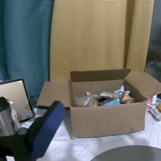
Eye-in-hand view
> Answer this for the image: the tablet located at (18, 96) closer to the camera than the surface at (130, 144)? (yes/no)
no
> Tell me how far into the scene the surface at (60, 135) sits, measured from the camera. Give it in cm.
47.9
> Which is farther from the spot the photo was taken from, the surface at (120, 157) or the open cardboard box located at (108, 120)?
open cardboard box located at (108, 120)
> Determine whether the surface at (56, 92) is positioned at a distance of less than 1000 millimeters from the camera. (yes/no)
yes
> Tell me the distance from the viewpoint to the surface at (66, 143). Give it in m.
0.439
